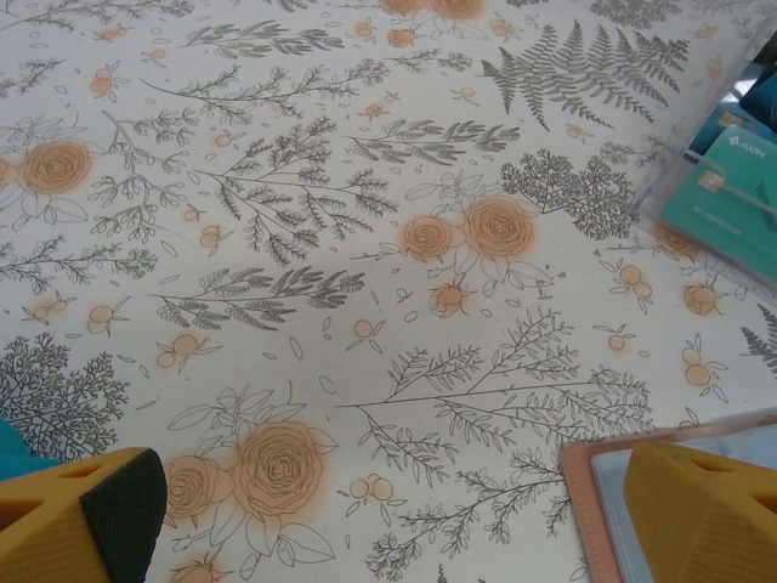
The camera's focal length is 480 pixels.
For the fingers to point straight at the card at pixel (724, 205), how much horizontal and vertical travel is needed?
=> 18.1 centimetres right, 0.4 centimetres up
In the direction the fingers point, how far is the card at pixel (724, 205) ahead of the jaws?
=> approximately 18.4 centimetres
